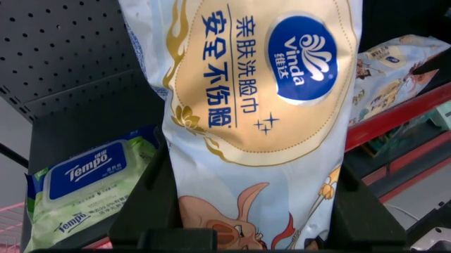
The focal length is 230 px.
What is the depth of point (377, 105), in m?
0.35
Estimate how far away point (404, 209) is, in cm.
120.3
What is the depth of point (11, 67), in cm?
38.9
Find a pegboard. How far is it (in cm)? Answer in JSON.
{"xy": [69, 64], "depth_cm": 42.2}
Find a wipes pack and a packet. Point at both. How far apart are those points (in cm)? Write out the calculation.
Wipes pack: pixel (79, 190), depth ≈ 28.3 cm
Packet: pixel (389, 85), depth ≈ 33.9 cm
Difference across the image ≈ 44.2 cm
Depth difference = 33.9 - 28.3 = 5.6 cm
Distance = √(difference across the image² + depth difference²) = √(44.2² + 5.6²) = 44.6 cm
